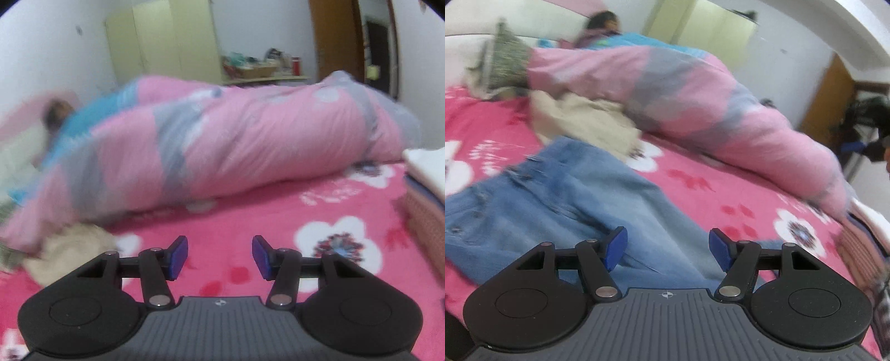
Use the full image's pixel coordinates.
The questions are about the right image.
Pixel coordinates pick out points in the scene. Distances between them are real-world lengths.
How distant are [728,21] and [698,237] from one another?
87.78 inches

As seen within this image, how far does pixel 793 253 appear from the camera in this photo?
0.079 m

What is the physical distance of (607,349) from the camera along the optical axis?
0.125 feet

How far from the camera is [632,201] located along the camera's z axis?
0.339 m

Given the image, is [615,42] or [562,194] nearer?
[562,194]

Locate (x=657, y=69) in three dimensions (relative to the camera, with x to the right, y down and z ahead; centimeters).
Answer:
(-3.4, -31.9, 52.3)

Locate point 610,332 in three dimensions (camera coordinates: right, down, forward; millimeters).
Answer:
(-16, 41, 44)

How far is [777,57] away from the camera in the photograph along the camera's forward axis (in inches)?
75.63

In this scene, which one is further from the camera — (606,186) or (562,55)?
(562,55)

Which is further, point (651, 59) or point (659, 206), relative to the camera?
point (651, 59)

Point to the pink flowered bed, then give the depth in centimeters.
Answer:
[723, 194], 56.0 centimeters

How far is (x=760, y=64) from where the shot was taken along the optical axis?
2.013 metres

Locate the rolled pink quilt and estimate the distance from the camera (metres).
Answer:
[695,97], 0.573 metres

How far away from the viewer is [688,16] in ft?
5.275

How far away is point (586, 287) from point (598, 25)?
1.262m

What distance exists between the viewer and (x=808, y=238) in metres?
0.545

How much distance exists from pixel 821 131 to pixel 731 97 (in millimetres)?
2223

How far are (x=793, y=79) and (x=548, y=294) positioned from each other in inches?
109.07

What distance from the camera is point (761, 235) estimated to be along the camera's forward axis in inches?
18.38

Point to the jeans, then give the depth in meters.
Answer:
(562, 200), 0.269 meters
